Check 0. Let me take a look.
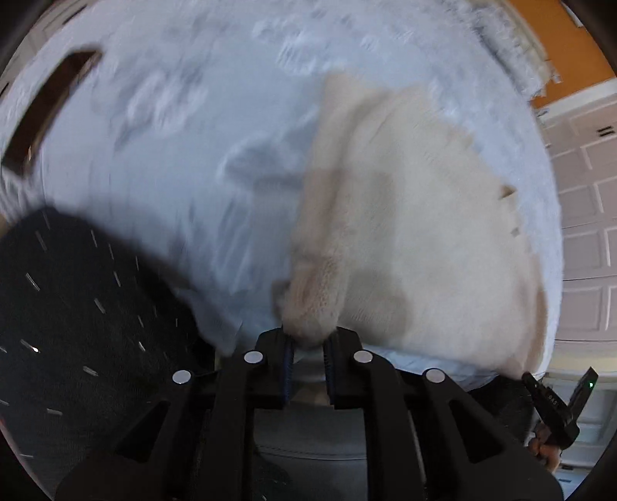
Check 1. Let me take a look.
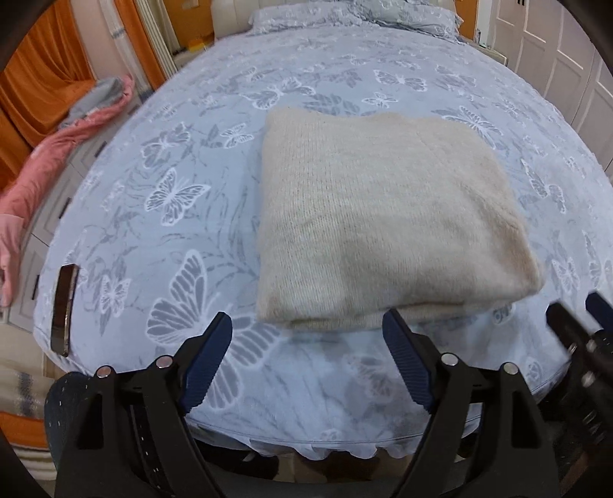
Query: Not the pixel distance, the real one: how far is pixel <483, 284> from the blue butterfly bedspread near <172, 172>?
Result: 0.433 m.
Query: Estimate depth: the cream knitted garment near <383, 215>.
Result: 0.156 m.
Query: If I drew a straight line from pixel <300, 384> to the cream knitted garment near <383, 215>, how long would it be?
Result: 0.153 m.
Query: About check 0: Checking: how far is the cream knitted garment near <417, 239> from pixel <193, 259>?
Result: 0.181 m.
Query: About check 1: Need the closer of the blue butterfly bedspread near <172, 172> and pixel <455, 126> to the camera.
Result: Pixel <455, 126>.
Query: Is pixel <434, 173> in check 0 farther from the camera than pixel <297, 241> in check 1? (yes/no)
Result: Yes.
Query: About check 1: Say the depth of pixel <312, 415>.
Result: 0.167 m.
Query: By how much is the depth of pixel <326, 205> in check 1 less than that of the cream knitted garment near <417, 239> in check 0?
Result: 0.038 m.
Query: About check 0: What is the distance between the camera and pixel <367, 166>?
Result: 0.182 m.
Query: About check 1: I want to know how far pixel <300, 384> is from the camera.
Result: 0.180 m.
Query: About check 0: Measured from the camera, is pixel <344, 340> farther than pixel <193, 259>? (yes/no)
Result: No.
